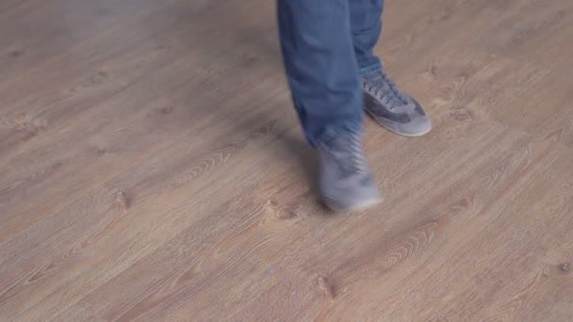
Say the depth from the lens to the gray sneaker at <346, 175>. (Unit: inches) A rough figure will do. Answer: 87 in
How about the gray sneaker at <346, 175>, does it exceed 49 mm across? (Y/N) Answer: Y
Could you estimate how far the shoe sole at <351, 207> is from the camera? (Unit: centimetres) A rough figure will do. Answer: 220 cm
